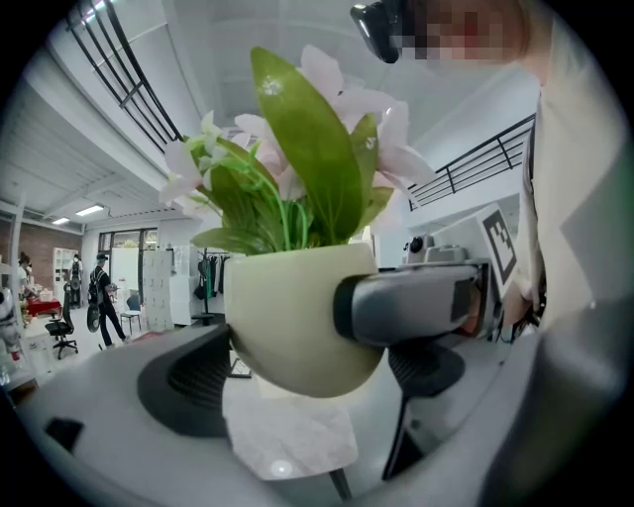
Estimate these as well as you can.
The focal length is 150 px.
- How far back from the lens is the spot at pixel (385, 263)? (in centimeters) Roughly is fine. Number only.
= 388
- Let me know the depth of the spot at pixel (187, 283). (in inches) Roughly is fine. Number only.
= 96
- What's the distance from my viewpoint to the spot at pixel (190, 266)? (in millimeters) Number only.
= 2663
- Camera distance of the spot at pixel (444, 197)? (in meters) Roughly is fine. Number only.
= 3.09
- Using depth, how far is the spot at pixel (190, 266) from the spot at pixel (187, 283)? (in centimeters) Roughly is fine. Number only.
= 40
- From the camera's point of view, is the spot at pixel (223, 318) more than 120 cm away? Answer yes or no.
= Yes.
